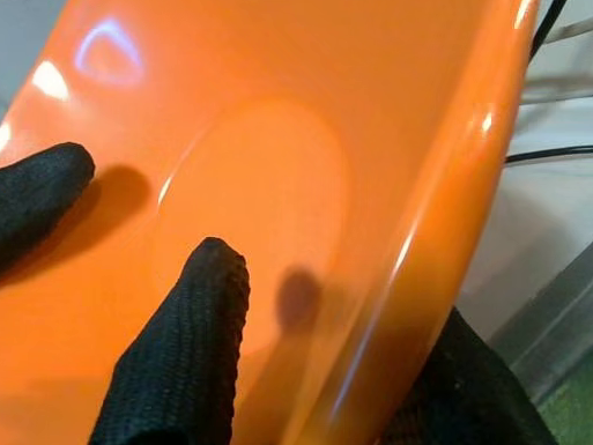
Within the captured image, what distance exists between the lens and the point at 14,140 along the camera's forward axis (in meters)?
0.190

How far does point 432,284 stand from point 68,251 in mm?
161

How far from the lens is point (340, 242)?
0.126 meters

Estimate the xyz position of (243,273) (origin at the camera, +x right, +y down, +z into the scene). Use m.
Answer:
(-0.010, 0.010, 0.090)

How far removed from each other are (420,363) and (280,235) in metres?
0.083

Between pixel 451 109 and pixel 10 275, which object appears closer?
pixel 451 109

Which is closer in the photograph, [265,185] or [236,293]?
[236,293]

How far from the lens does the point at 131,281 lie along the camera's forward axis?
0.175 meters

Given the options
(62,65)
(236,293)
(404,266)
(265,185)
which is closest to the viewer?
(404,266)

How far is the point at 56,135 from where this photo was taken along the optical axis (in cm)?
19.2

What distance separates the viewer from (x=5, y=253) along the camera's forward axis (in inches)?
6.19

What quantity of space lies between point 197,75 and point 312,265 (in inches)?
4.09

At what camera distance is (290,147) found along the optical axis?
15.2cm

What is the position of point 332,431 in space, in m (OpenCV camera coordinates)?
(0.005, 0.028, 0.061)

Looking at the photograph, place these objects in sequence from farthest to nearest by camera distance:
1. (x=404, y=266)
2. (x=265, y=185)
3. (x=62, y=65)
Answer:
(x=62, y=65) → (x=265, y=185) → (x=404, y=266)

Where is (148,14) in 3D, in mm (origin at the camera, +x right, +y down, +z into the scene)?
(-63, -88, 192)

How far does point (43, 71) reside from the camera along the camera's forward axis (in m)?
0.203

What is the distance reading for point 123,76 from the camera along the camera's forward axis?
0.201m

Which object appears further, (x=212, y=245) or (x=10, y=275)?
(x=10, y=275)

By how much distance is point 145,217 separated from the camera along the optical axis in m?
0.188

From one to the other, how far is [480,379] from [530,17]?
0.048 m

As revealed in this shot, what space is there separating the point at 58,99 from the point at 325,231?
0.146 meters
